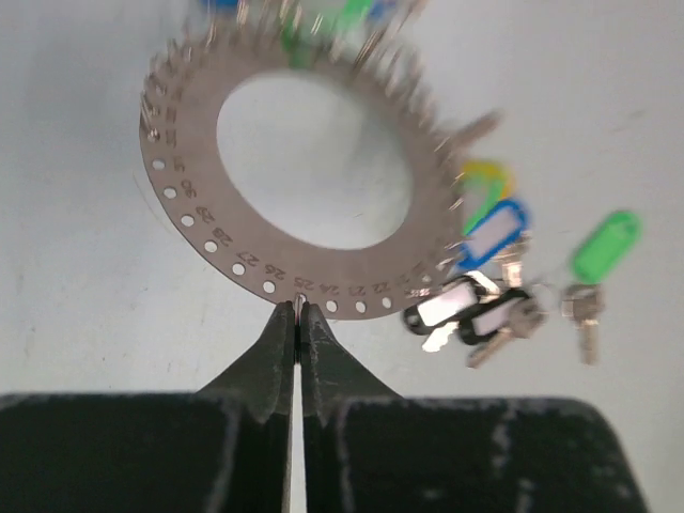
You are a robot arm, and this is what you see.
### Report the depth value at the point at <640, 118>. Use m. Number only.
0.268

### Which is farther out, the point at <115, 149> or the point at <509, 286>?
point at <509, 286>

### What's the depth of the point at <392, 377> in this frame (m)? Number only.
0.266

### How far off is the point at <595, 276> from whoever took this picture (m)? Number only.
0.277

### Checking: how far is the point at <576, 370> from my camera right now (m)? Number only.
0.291

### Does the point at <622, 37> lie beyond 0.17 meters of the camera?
yep

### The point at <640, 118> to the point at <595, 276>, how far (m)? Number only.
0.091

